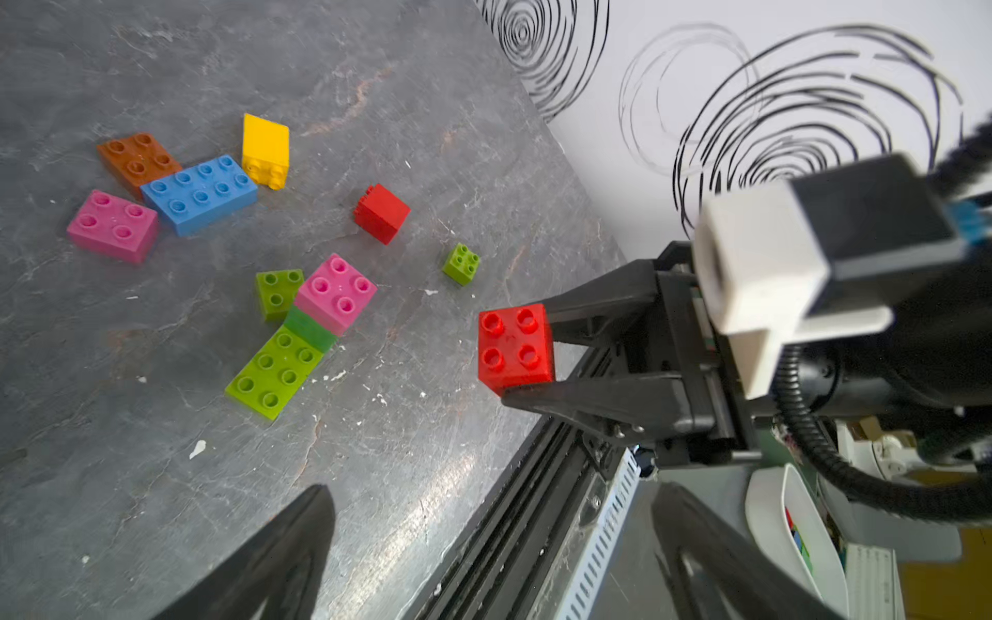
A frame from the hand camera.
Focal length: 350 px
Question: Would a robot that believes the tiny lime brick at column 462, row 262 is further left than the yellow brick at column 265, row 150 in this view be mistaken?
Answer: yes

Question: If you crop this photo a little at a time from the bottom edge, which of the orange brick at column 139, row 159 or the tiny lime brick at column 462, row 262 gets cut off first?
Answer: the tiny lime brick

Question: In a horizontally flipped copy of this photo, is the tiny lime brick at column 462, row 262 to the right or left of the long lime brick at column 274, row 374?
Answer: left

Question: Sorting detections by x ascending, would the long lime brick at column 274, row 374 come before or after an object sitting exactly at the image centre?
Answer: before

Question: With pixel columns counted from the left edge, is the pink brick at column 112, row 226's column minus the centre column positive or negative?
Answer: negative

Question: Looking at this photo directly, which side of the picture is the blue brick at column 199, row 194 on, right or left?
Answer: left

